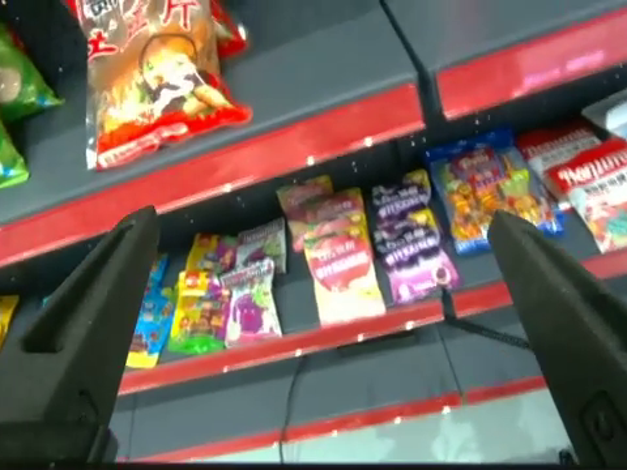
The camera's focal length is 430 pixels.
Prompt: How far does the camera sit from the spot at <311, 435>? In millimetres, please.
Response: around 1029mm

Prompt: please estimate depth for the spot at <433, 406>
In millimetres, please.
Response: around 981mm

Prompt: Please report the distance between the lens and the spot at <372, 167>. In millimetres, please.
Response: around 847mm

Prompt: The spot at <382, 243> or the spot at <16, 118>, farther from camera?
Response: the spot at <382, 243>

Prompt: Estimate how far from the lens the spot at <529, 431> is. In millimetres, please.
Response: around 947mm

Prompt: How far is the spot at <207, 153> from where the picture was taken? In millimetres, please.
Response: around 408mm

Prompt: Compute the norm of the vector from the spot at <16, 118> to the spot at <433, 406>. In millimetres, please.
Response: around 961mm

